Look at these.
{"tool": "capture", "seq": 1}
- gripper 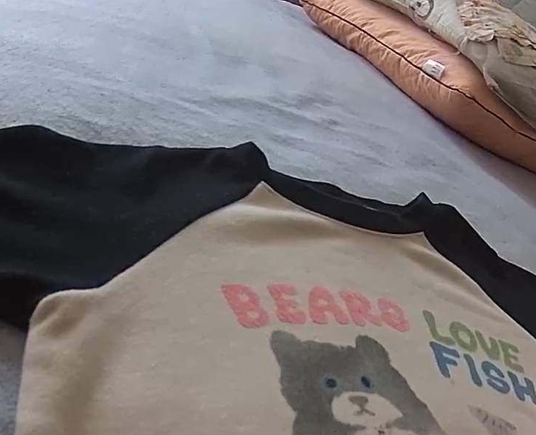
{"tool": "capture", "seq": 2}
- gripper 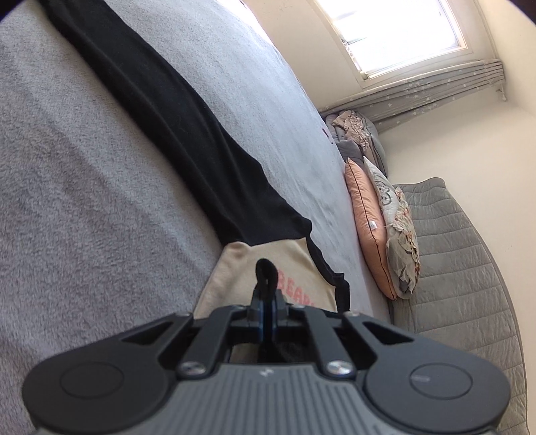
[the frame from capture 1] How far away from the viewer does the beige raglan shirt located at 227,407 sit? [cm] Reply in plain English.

19.1 centimeters or so.

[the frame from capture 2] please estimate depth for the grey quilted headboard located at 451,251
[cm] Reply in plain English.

The grey quilted headboard located at 451,251 sits about 107.1 centimeters away.

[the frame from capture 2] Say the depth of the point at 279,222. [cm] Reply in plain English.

34.9 centimeters.

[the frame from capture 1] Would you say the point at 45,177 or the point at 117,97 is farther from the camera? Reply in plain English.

My answer is the point at 117,97.

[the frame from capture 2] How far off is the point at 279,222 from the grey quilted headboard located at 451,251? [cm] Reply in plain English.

Roughly 121.8 centimeters in a straight line.

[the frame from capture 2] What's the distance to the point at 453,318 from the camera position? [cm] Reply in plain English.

Its depth is about 82.7 centimeters.

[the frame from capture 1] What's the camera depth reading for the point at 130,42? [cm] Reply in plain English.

Estimated at 54.5 centimeters.

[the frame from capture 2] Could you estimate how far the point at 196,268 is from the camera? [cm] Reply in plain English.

Around 19.7 centimeters.

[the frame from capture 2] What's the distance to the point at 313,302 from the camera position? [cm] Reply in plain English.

Its depth is about 36.8 centimeters.

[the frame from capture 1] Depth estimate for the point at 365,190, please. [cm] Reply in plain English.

It's roughly 42.9 centimeters from the lens.

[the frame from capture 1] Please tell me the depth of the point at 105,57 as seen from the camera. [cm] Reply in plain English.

Somewhere near 48.0 centimeters.

